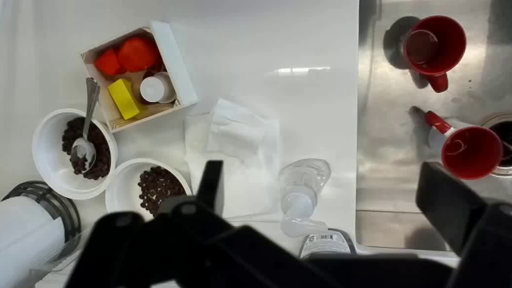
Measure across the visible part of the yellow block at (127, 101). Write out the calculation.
True size ≈ 6.1 cm
Endpoints: (116, 81), (135, 115)
Apparent size = √((135 - 116)² + (115 - 81)²) = 39 px
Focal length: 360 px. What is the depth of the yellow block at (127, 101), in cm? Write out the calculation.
Distance from the camera = focal length × true size / apparent size = 360 × 6.1 / 39 = 56.3 cm
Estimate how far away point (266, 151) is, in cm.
56.3
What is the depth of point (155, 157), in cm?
62.1
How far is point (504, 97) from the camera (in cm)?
63.5
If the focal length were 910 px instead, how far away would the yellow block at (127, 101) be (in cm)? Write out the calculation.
Distance from the camera = focal length × true size / apparent size = 910 × 6.1 / 39 = 142.3 cm
